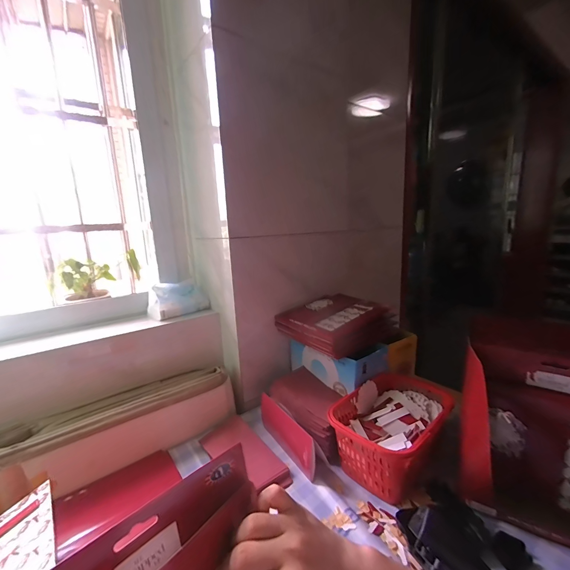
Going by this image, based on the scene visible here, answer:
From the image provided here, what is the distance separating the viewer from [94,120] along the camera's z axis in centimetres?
89.1

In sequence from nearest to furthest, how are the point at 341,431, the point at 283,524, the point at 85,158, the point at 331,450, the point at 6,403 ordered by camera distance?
the point at 283,524, the point at 341,431, the point at 331,450, the point at 6,403, the point at 85,158

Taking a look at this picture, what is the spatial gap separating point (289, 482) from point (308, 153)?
0.751m

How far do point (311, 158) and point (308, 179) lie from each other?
5.6cm

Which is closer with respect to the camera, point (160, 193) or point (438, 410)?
point (438, 410)

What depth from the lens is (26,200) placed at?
824mm

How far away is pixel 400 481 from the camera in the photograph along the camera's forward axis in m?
0.422

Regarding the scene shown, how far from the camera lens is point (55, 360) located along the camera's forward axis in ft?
2.349

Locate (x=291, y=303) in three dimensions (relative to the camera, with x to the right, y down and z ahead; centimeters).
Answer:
(1.6, 4.9, 73.5)

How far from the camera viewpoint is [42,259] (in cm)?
84.7

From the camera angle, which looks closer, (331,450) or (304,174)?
(331,450)

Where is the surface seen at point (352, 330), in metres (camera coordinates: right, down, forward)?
(0.142, 0.095, 0.605)

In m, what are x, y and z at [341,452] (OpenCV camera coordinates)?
(0.098, 0.288, 0.492)

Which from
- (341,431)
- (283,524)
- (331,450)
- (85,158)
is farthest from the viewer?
(85,158)

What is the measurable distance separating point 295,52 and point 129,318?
77.8cm

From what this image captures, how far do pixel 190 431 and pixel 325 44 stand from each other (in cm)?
95.2

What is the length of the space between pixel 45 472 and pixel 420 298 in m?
1.659

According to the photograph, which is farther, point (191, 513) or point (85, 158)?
point (85, 158)

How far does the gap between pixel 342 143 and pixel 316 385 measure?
64.6 centimetres

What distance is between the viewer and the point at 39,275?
83.1cm

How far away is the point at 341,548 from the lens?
0.815 ft

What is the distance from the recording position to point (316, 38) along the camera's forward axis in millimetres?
696

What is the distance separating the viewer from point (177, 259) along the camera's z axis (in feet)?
2.551
